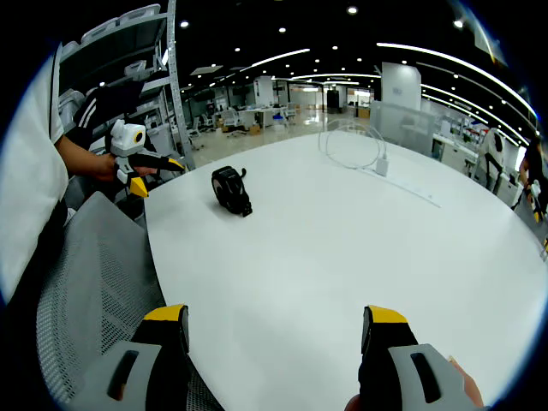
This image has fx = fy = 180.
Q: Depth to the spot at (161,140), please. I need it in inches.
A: 40.3
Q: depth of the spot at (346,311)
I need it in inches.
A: 7.3
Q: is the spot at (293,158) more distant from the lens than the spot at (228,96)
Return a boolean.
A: false
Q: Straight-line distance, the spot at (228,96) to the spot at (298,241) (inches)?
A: 246.9
